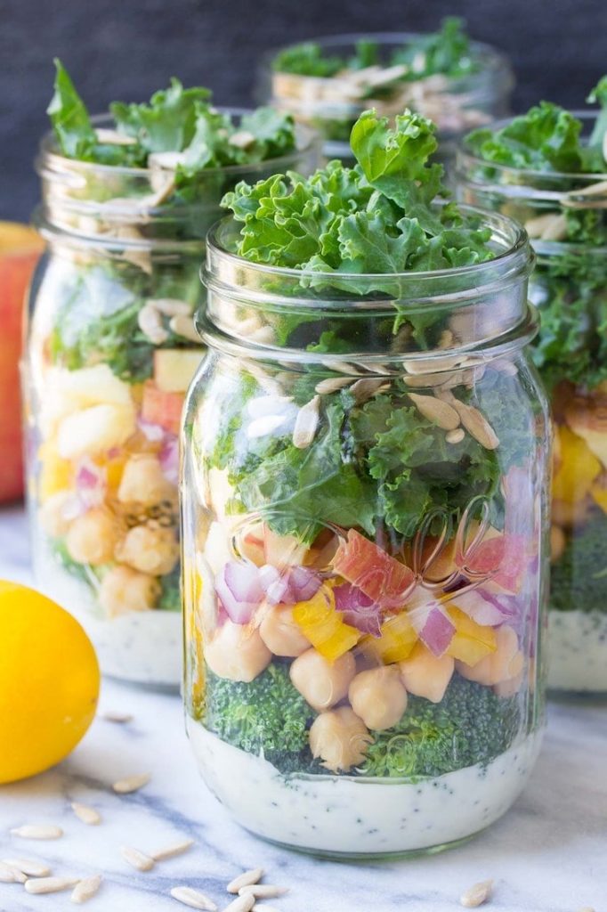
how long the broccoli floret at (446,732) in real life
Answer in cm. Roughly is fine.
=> 4 centimetres
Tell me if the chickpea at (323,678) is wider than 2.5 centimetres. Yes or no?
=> No
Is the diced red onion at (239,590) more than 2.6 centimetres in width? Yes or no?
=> No
